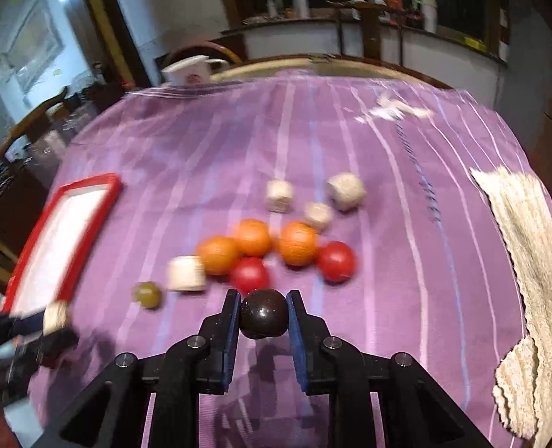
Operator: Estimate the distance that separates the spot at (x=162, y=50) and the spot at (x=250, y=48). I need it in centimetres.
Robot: 75.8 centimetres
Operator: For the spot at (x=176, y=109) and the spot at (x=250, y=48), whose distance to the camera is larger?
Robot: the spot at (x=250, y=48)
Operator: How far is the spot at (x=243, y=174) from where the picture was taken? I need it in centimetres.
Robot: 27.5 centimetres
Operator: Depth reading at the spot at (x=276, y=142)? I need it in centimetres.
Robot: 29.9 centimetres
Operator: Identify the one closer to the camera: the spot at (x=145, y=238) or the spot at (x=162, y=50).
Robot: the spot at (x=145, y=238)
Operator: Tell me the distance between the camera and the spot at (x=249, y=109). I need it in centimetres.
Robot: 37.1 centimetres
